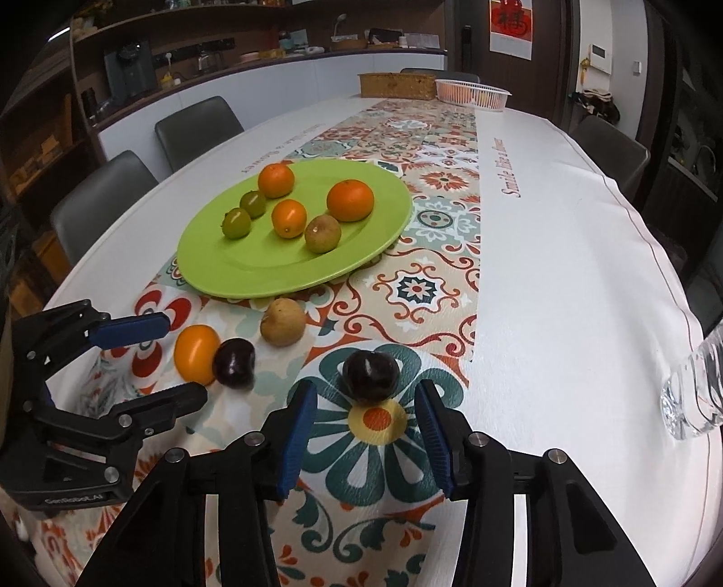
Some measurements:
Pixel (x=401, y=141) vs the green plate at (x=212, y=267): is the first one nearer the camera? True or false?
false
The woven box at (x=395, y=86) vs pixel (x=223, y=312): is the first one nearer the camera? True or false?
false
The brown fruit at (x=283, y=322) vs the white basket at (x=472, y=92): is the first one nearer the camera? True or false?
true
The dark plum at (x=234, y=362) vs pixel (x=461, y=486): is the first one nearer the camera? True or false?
false
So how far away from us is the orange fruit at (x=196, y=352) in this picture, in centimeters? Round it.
about 14 cm
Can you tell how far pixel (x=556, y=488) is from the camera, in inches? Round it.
about 2 in
